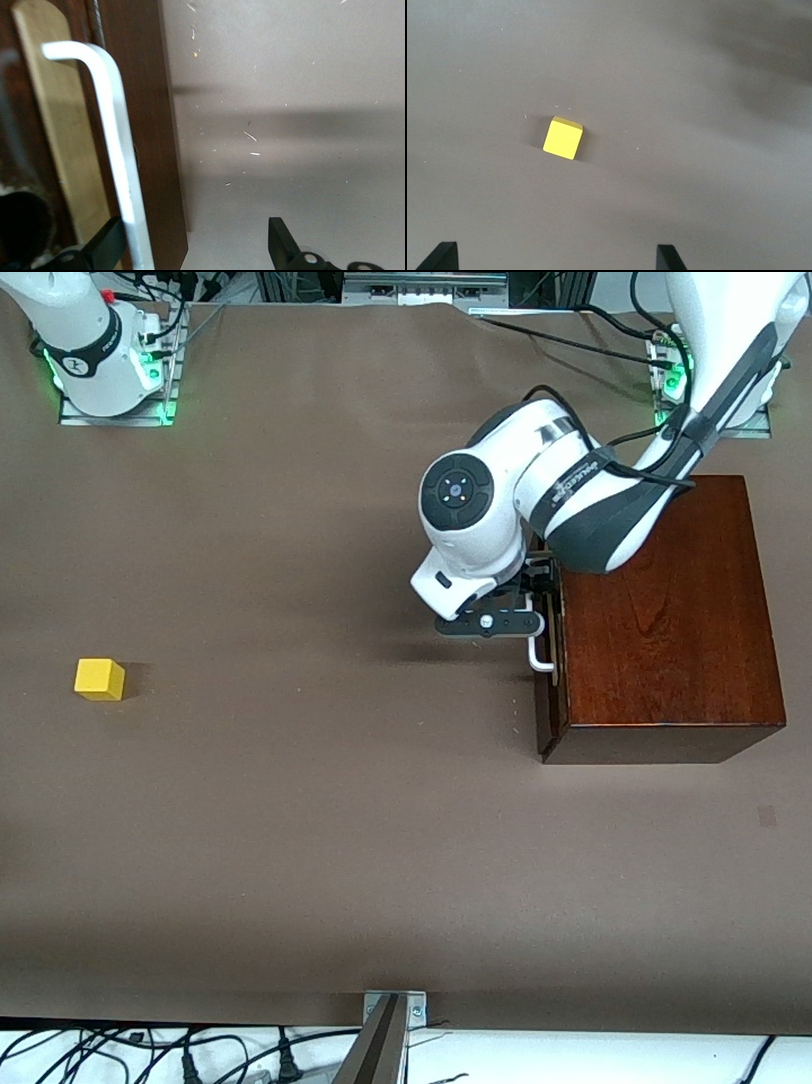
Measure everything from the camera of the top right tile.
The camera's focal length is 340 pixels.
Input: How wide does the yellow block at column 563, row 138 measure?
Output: Just about 5.0 cm.
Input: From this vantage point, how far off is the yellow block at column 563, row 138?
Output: It's about 51.3 cm away.
